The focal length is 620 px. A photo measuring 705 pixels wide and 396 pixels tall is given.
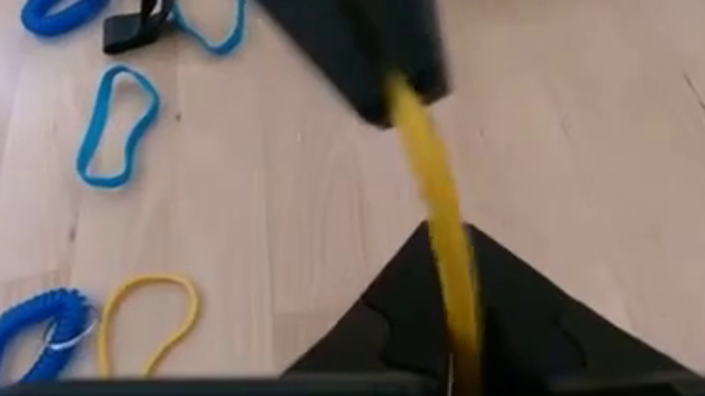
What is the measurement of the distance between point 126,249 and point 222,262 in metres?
0.05

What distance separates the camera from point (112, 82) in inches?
13.60

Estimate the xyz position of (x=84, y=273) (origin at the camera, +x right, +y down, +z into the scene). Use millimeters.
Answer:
(-123, 34, 296)

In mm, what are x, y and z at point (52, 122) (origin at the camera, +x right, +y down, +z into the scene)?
(-162, -42, 343)

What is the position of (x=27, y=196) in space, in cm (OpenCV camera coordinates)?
(-16.3, -0.2, 32.3)

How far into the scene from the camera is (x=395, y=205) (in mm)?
281

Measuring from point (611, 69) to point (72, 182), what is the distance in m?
0.28

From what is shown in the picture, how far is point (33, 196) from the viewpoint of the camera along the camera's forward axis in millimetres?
322

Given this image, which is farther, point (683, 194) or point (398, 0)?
point (683, 194)

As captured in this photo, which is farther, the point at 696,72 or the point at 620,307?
the point at 696,72

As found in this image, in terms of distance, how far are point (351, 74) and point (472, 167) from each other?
0.22 meters

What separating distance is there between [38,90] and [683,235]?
340 millimetres

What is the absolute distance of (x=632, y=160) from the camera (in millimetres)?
268

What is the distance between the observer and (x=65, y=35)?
37.3 cm

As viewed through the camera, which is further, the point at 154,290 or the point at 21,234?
the point at 21,234

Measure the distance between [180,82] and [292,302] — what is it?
0.472 ft

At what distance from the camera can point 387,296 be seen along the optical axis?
7.6 centimetres

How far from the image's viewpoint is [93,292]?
0.954 ft

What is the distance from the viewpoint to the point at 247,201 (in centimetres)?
29.6

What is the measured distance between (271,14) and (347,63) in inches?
0.41

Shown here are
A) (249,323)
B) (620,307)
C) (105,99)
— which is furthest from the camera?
(105,99)

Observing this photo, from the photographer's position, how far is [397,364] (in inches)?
2.41

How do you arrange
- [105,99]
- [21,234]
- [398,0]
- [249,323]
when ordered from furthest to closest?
1. [105,99]
2. [21,234]
3. [249,323]
4. [398,0]
